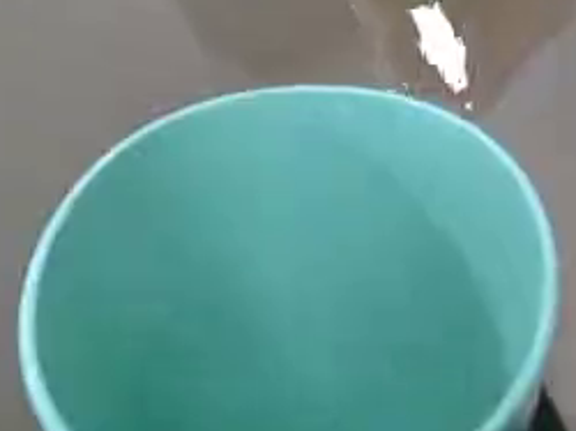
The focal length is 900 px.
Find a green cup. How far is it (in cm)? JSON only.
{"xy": [289, 303], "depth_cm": 15.5}
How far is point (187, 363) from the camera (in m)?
0.15
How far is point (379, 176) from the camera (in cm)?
14.1
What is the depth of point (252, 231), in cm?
14.6
